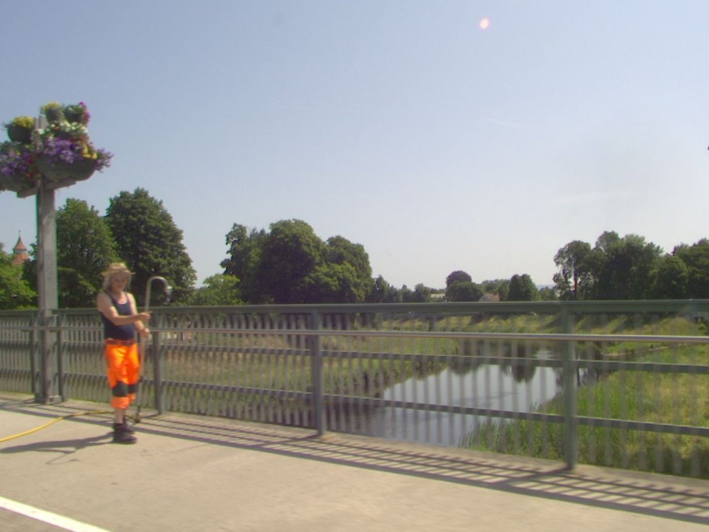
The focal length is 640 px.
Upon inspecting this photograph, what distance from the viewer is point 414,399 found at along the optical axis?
5.73 meters

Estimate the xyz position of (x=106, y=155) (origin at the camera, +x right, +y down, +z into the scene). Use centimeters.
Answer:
(-354, -150, 916)

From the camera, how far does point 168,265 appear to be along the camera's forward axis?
72295mm

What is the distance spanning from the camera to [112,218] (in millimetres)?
72569

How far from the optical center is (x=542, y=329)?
506 cm

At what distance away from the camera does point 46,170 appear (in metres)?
8.78

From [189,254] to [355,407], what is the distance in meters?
73.9

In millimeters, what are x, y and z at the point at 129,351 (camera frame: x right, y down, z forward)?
(-2364, 863, 6613)

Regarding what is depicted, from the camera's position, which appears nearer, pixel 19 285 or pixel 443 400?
pixel 443 400

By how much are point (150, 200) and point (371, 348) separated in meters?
73.7

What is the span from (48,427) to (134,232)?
227 feet

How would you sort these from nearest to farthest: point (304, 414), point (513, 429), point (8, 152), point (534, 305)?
point (534, 305) → point (304, 414) → point (8, 152) → point (513, 429)

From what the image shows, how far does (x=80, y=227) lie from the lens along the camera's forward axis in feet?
215

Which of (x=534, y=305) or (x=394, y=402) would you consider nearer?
(x=534, y=305)

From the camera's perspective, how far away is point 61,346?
8985mm

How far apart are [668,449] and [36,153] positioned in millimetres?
29602

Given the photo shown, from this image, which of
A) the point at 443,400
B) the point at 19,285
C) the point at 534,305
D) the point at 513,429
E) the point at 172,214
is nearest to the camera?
the point at 534,305

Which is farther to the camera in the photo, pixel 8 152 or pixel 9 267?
pixel 9 267

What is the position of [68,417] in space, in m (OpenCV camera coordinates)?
(-3.53, 1.79, 7.72)

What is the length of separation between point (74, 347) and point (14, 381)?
1657mm

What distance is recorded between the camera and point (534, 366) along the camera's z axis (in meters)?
5.15

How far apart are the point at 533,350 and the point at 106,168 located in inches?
265

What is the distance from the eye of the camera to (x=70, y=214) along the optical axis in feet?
218
